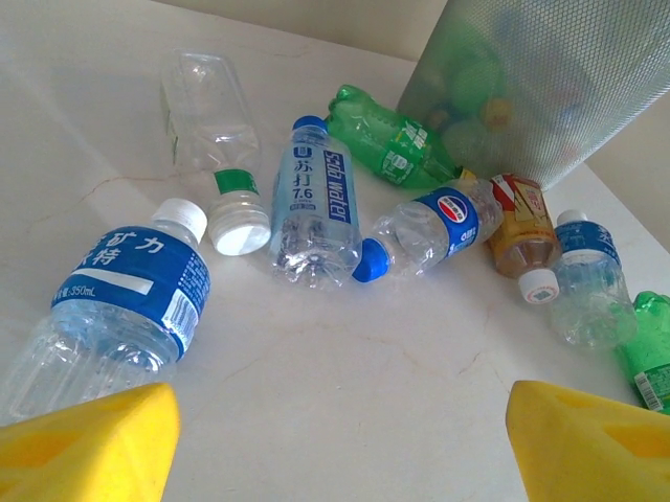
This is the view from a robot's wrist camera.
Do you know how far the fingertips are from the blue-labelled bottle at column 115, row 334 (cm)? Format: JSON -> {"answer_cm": 12.3}
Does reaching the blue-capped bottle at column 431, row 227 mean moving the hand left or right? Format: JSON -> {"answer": "right"}
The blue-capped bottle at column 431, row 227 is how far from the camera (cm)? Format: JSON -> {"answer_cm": 31.3}
